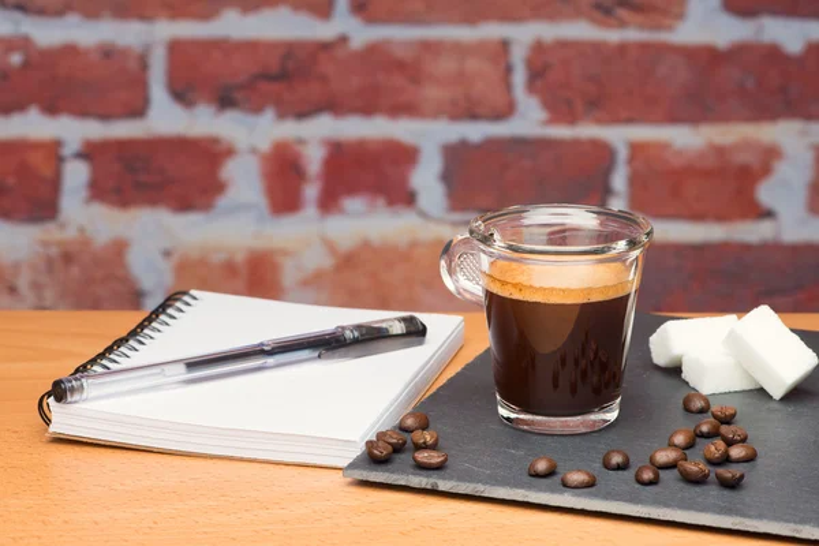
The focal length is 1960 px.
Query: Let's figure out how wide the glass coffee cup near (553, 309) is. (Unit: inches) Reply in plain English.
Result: The glass coffee cup near (553, 309) is approximately 2.4 inches in width.
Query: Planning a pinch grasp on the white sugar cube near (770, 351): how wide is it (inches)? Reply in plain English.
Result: The estimated width of the white sugar cube near (770, 351) is 0.8 inches.
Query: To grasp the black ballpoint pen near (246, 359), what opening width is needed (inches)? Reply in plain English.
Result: To fit around the black ballpoint pen near (246, 359), the fingers should spread 0.3 inches.
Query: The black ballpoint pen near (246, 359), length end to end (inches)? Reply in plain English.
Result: The physical length of the black ballpoint pen near (246, 359) comes to roughly 5.2 inches.
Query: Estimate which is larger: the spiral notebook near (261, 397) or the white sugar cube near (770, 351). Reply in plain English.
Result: Of the spiral notebook near (261, 397) and the white sugar cube near (770, 351), the bigger one in real life is the spiral notebook.
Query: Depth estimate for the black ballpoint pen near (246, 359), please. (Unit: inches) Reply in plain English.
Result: The black ballpoint pen near (246, 359) has a depth from the camera of 27.1 inches.
